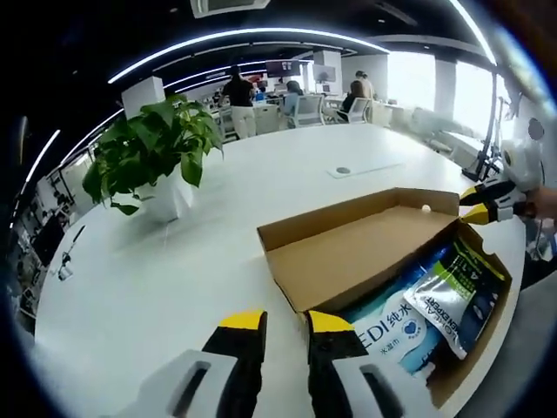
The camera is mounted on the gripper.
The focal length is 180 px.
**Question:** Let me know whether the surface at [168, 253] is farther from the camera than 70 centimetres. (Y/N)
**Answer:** N

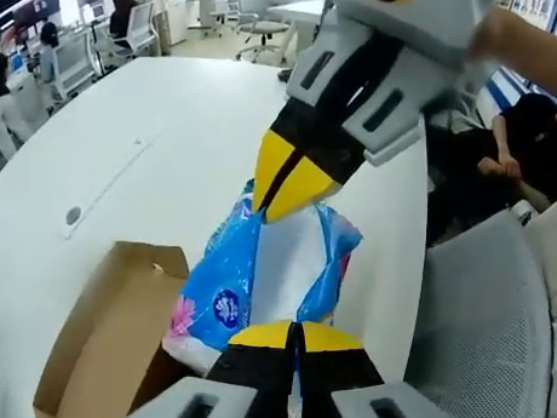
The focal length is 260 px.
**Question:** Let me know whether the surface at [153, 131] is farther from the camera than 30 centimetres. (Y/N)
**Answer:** Y

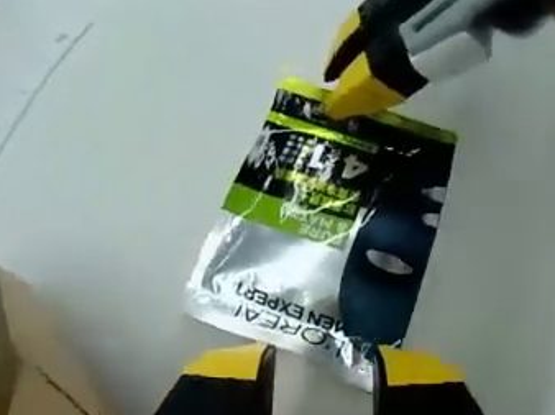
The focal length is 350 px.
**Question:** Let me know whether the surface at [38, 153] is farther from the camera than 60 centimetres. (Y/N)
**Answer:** N

